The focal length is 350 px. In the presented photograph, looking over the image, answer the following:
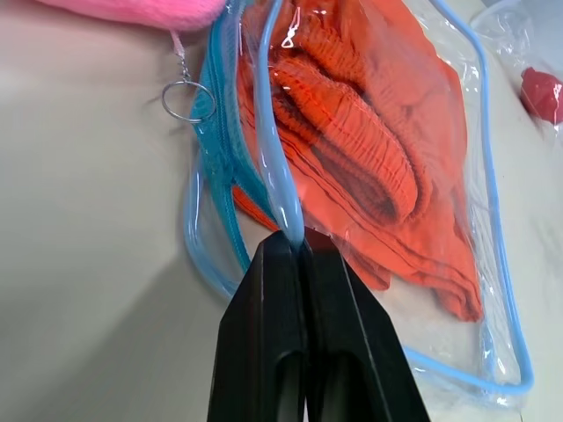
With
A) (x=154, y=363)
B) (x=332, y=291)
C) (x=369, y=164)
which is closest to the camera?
(x=332, y=291)

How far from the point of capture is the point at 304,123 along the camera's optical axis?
0.453 ft

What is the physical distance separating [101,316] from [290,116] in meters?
0.094

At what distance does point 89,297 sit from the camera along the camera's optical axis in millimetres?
90

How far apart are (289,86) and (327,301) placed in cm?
9.5

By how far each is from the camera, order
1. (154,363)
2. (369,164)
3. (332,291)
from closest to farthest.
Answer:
(332,291) < (154,363) < (369,164)

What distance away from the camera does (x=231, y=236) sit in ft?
0.368

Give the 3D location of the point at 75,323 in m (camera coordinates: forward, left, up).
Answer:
(0.086, 0.050, -0.028)

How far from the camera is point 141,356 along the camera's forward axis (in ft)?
0.299

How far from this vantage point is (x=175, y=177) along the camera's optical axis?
0.116m

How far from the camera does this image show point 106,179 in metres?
0.103

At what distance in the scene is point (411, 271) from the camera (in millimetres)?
167

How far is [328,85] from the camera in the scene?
144 mm

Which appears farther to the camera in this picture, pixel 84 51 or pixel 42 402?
pixel 84 51

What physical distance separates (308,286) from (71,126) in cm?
8.6

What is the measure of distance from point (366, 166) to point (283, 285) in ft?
0.319

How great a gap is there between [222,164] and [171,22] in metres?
0.059

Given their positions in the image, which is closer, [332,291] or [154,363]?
[332,291]

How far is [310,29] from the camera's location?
15.2 centimetres

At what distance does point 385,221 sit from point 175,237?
96mm

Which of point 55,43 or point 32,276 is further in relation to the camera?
point 55,43

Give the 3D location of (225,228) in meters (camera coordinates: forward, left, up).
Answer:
(0.114, 0.016, -0.005)

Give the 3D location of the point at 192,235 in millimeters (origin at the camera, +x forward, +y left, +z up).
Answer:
(111, 27, -8)
